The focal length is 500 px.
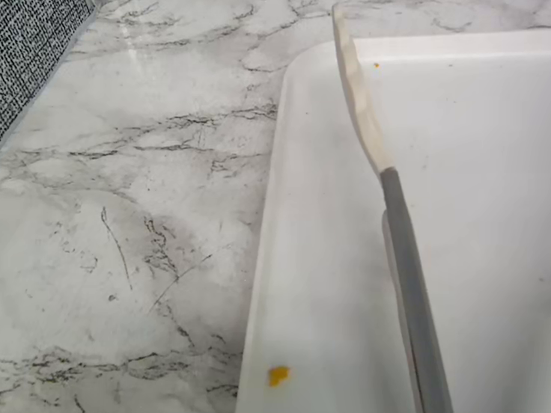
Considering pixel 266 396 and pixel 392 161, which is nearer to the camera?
pixel 266 396

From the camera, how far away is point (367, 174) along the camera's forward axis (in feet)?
0.81

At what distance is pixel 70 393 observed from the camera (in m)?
0.20

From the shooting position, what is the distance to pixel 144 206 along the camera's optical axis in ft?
0.82

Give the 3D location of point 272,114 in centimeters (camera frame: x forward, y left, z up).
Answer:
(28.3, 0.2, 4.9)

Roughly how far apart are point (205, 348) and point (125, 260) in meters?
0.06

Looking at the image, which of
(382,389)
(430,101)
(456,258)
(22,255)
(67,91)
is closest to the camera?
(382,389)

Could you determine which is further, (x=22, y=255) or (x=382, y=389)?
(x=22, y=255)

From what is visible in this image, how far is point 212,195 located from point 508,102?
15.8cm

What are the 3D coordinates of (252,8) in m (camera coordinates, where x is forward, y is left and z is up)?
(0.352, 0.017, 0.131)

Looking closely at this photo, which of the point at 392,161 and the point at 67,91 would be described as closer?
the point at 392,161

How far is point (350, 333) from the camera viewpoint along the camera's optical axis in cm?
20.3

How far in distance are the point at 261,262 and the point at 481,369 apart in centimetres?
9.2

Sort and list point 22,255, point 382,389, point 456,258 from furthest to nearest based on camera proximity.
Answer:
point 22,255, point 456,258, point 382,389

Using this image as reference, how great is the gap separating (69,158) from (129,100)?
5.2 centimetres

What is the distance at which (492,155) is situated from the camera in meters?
0.25

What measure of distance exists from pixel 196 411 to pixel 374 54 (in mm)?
209

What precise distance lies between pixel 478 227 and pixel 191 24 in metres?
0.23

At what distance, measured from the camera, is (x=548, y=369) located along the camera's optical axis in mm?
190

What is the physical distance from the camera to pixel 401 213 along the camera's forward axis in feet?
0.74

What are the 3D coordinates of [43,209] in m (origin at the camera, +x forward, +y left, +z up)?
(0.256, 0.124, -0.002)

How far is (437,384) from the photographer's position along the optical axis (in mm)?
182

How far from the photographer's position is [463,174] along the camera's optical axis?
24.3 centimetres
